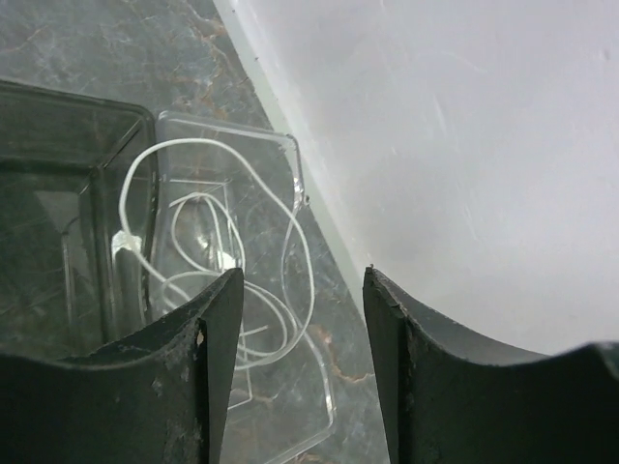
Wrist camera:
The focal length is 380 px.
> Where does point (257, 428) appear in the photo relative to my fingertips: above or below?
below
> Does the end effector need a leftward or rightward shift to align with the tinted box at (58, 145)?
left
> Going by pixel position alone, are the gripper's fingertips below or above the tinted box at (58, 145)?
below
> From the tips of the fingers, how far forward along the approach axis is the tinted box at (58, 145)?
approximately 0.058 meters
